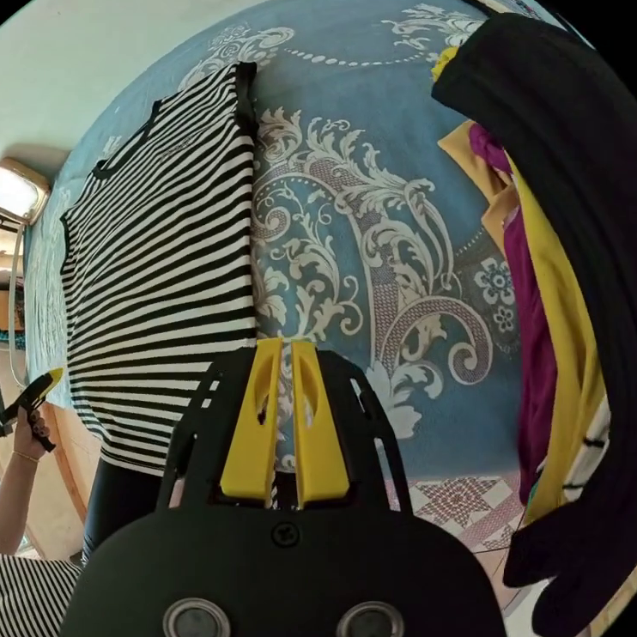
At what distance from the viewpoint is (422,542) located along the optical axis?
39 millimetres

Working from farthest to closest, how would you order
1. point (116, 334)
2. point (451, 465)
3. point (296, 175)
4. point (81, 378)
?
point (81, 378) → point (116, 334) → point (296, 175) → point (451, 465)

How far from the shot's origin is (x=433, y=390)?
0.180 metres

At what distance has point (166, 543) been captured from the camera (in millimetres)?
30

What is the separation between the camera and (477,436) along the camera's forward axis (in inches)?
6.49

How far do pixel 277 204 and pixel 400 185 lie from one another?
12.3 cm

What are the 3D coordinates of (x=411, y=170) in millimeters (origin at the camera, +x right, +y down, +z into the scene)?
(91, -140, 201)

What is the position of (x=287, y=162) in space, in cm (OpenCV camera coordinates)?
(-2.8, -17.1, 23.5)

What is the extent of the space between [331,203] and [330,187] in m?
0.019

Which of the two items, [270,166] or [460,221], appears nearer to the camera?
[460,221]

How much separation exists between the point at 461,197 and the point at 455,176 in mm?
22

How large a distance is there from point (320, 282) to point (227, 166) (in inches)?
7.33

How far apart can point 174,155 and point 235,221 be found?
205 mm

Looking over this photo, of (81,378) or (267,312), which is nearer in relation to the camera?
(267,312)

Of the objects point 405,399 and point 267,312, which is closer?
point 405,399

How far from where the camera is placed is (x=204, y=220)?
263 mm

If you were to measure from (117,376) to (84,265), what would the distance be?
311 mm

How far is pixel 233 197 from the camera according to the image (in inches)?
9.78

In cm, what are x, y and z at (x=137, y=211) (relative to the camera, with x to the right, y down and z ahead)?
(-29.3, -19.3, 31.4)

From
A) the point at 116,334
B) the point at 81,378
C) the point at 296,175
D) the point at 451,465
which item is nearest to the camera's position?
the point at 451,465

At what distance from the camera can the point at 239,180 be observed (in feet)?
0.802

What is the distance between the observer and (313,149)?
228 millimetres

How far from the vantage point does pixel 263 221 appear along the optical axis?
241 mm
